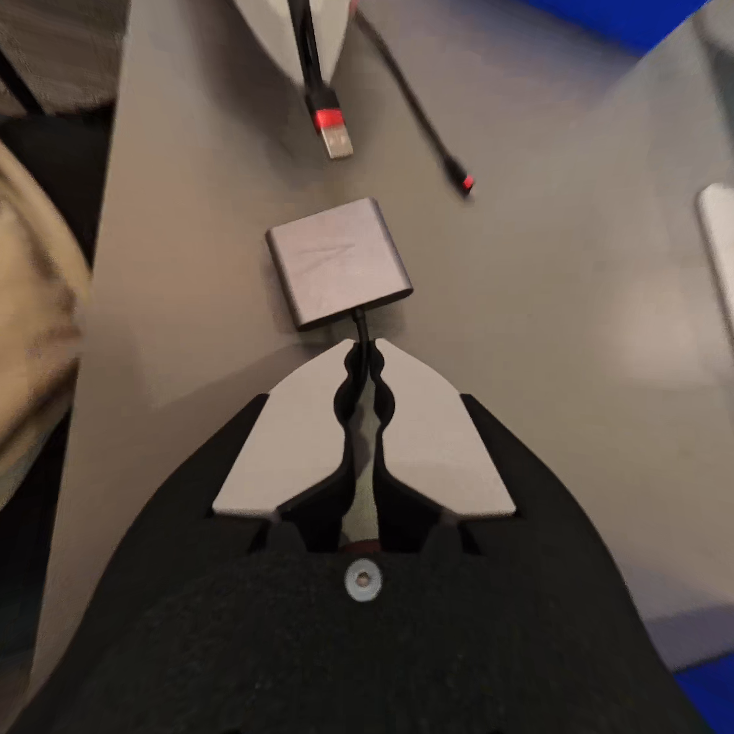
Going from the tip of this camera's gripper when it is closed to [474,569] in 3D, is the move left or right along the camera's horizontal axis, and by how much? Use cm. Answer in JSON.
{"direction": "right", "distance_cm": 1.8}

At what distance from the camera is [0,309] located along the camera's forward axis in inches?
7.76

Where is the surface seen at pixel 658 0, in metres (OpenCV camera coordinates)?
(0.267, -0.335, 0.282)

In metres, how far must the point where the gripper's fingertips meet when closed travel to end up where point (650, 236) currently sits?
0.31

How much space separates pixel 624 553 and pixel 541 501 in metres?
0.21

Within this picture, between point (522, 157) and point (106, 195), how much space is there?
27.7 cm

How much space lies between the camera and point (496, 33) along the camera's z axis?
262 mm

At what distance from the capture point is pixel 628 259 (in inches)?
10.23

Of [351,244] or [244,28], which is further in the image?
[244,28]

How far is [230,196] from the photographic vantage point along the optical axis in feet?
0.54

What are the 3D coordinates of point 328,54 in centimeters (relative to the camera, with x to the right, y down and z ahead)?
(-1.7, -13.7, 13.5)

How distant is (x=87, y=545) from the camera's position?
0.390 feet

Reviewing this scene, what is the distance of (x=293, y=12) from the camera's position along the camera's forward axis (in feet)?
0.42

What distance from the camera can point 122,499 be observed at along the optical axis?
12.5 centimetres

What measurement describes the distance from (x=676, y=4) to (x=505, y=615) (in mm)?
516

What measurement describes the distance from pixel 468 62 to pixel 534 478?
0.32m

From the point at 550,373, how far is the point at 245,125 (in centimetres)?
24.2

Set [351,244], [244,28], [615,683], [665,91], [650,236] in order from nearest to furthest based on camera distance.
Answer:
[615,683]
[351,244]
[244,28]
[650,236]
[665,91]

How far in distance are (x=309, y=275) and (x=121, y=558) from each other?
0.12 metres

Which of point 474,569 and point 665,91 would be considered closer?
point 474,569

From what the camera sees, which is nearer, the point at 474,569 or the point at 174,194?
the point at 474,569

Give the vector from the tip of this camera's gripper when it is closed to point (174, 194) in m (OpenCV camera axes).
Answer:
(-0.096, -0.077, 0.012)

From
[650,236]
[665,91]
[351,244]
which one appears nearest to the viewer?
[351,244]

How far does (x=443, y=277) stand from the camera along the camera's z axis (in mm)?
198

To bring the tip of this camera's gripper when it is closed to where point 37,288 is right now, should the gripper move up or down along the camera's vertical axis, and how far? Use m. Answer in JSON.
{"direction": "up", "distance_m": 0.044}

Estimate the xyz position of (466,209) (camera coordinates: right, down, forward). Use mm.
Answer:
(69, -109, 214)

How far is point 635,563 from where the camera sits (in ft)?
0.65
